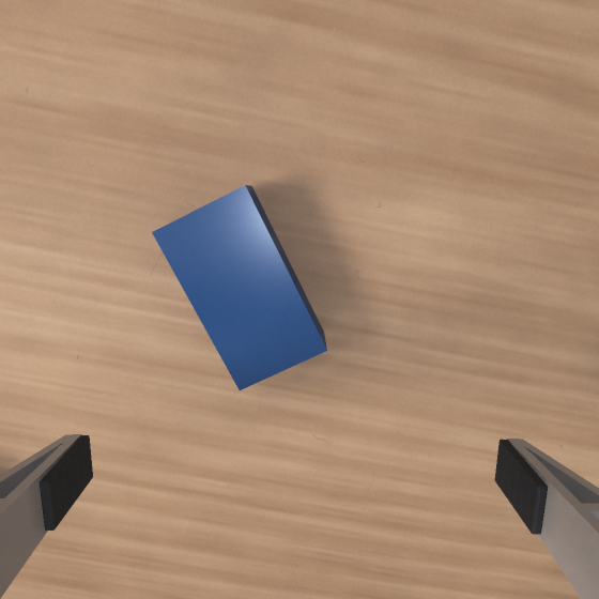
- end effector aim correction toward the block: 1 cm left, 4 cm up
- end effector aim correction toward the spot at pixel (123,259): 5 cm left, 4 cm up
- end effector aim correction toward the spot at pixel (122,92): 5 cm left, 9 cm up
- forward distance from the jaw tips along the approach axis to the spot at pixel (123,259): 4 cm
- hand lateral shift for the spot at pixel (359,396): 2 cm right
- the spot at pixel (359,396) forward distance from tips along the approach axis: 4 cm
